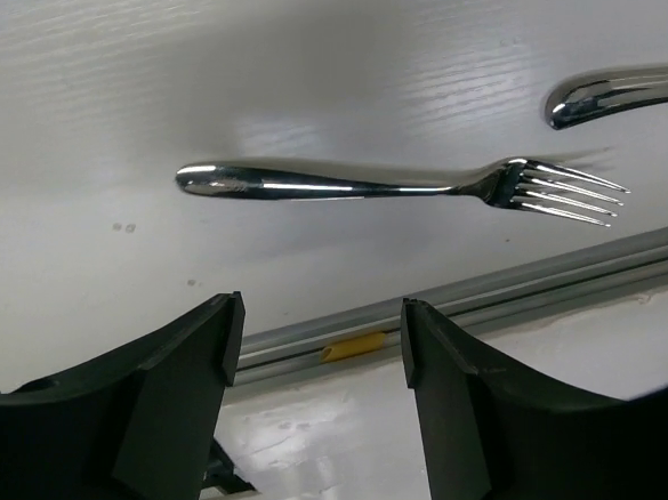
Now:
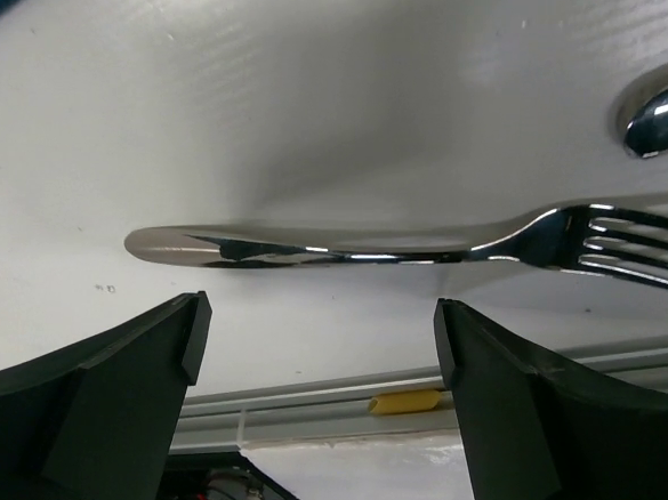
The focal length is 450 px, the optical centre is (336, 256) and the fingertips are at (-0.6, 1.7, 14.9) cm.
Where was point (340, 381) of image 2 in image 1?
[308, 325]
